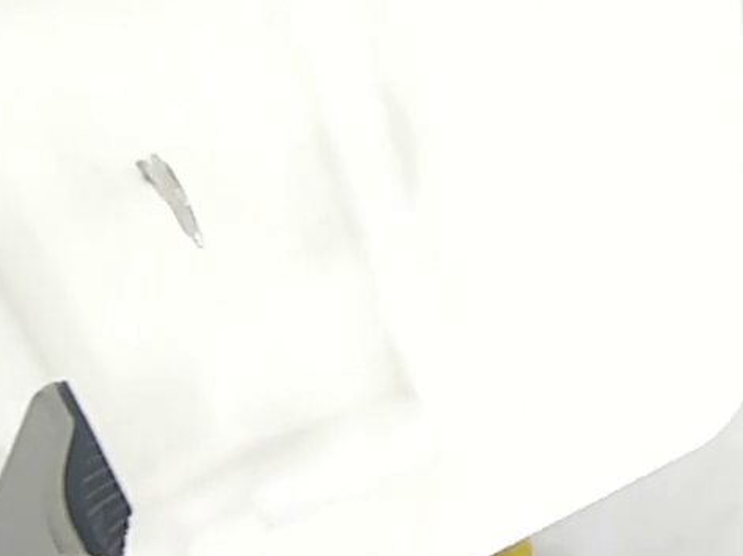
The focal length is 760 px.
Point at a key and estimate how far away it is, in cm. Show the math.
Location: (175, 192)
Edge pixels: (145, 158), (202, 233)
Size in the image = √((202 − 145)² + (233 − 158)²) = 94 px
Real size ≈ 3.4 cm
Distance = focal length × real size ÷ size in the image = 760 × 3.4 ÷ 94 = 27.5 cm
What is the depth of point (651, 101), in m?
0.368
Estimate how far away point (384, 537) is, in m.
0.376
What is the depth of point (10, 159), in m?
0.250
